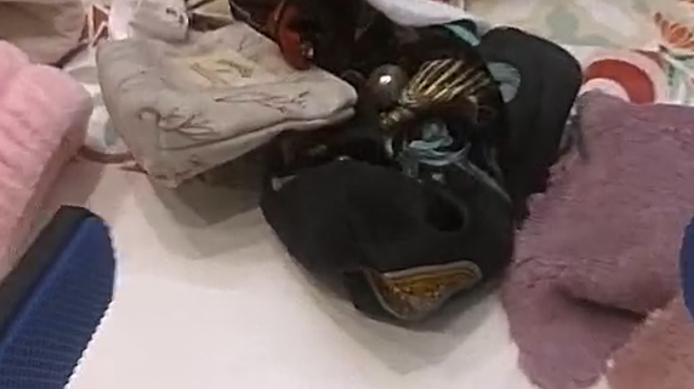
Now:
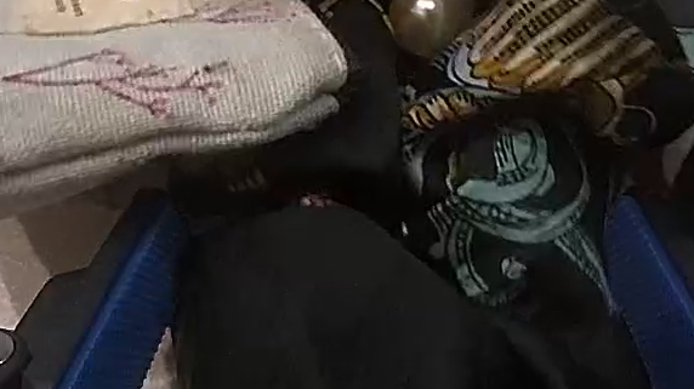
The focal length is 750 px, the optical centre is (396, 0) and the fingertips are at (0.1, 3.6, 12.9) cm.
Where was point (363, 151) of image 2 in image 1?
[366, 132]
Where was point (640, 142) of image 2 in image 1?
[489, 124]
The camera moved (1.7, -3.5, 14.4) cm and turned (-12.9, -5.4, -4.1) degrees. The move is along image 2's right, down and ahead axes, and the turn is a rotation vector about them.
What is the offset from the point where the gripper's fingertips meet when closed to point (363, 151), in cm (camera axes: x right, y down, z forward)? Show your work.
Same point in image 1: (366, 132)
Lens distortion: small
Corrected for the turn = (366, 132) rotated by (12.9, 5.4, 4.1) degrees = (434, -38)
Parallax in y = -38 - 151 = -189 px
Pixels from centre = -38 - 0 = -38 px
Depth = (focal length · move down - pixels from centre · move ahead) / parallax = (750 · (-3.5) - (-38) · 14.4) / (-189) = (-2625 - (-547.2)) / (-189) = -2077.8 / (-189) = 11.0 cm
Right of the camera = (x - centre x) · depth / focal length = (363 - 396) · 11.0 / 750 = -0.5 cm
Down from the camera = (y - centre y) · depth / focal length = (151 - 0) · 11.0 / 750 = 2.2 cm
From the fingertips = (right, down, depth) - fingertips = (-0.5, 2.2, 11.0) - (0.1, 3.6, 12.9) = (-0.6, -1.4, -1.9) cm
Between the fingers? no
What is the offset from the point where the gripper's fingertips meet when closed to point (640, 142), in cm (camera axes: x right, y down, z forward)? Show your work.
Same point in image 1: (489, 124)
Lens distortion: noticeable, but triangulation still works here
Corrected for the turn = (489, 124) rotated by (12.9, 5.4, 4.1) degrees = (557, -37)
Parallax in y = -37 - 142 = -179 px
Pixels from centre = -37 - 0 = -37 px
Depth = (focal length · move down - pixels from centre · move ahead) / parallax = (750 · (-3.5) - (-37) · 14.4) / (-179) = (-2625 - (-532.8)) / (-179) = -2092.2 / (-179) = 11.7 cm
Right of the camera ≈ 4.0 cm
Down from the camera ≈ 2.3 cm
From the fingertips = (right, down, depth) - fingertips = (4.0, 2.3, 11.7) - (0.1, 3.6, 12.9) = (3.9, -1.3, -1.2) cm
Between the fingers? maybe
